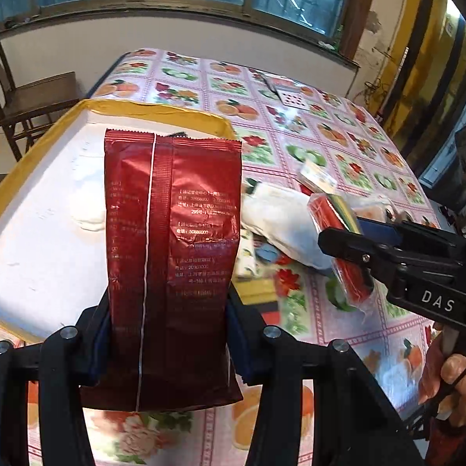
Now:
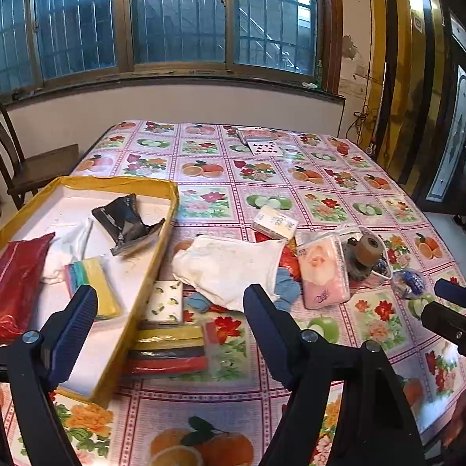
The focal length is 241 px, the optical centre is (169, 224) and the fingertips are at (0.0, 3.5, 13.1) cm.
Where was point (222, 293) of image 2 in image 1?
[297, 246]
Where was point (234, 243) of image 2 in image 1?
[293, 194]
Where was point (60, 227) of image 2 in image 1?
[92, 158]
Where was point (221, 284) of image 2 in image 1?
[294, 237]
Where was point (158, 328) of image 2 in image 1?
[237, 282]
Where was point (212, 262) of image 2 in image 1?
[284, 214]
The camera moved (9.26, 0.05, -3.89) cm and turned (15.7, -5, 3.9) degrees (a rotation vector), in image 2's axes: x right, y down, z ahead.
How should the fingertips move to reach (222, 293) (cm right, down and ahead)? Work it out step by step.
Match in image 1: (297, 246)
Lens distortion: too large to triangulate
Estimated depth ~ 22.0 cm
Right of the camera ~ 5.1 cm
Down from the camera ~ 6.6 cm
Offset = (right, down, depth) - fingertips = (5.1, 6.6, 22.0) - (0.0, 3.5, 13.1) = (5.1, 3.1, 8.9) cm
Would closing now pinch that exact spot? no
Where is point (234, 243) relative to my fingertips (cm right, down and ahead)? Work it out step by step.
Match in image 1: (293, 194)
Lens distortion: too large to triangulate
Estimated depth ~ 27.7 cm
Right of the camera = (x - centre x) * depth / focal length = (234 - 169) * 27.7 / 241 = 7.5 cm
Down from the camera = (y - centre y) * depth / focal length = (243 - 224) * 27.7 / 241 = 2.2 cm
Offset = (right, down, depth) - fingertips = (7.5, 2.2, 27.7) - (0.0, 3.5, 13.1) = (7.5, -1.3, 14.6) cm
Would closing now pinch that exact spot? no
